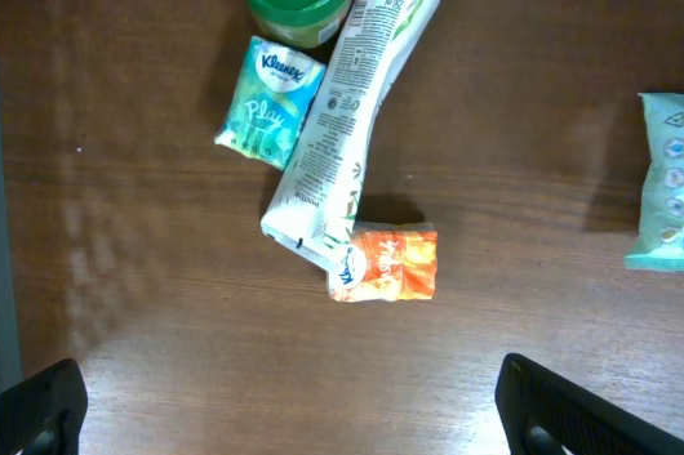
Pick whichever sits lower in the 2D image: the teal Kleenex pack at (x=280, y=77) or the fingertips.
the fingertips

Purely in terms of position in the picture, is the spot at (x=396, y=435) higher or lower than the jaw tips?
lower

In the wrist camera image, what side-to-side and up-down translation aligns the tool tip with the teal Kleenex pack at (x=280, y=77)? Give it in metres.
left: 0.01 meters, then up: 0.04 meters

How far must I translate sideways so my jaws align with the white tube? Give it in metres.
right: 0.01 meters

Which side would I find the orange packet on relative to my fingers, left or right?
right

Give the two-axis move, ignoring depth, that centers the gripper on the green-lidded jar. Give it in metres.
right: 0.00 meters, then up: 0.08 meters

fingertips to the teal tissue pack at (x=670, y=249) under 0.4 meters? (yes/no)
yes

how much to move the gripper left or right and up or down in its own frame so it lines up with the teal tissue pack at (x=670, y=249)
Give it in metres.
right: 0.23 meters, then down: 0.05 meters

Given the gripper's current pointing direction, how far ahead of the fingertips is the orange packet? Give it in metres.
0.18 meters

